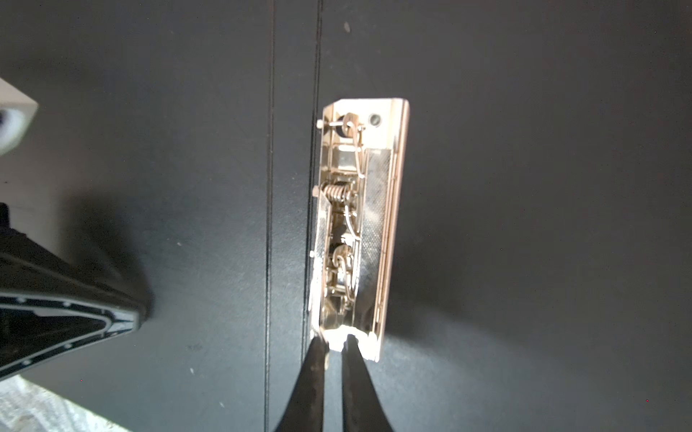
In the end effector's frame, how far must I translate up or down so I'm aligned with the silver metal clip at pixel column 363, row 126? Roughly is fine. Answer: The gripper should go 3 inches up.
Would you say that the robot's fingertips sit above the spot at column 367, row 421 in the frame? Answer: Yes.
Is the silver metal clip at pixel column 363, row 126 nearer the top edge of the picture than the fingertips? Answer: Yes.
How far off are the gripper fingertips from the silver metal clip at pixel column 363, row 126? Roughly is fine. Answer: The silver metal clip is 3 inches away.
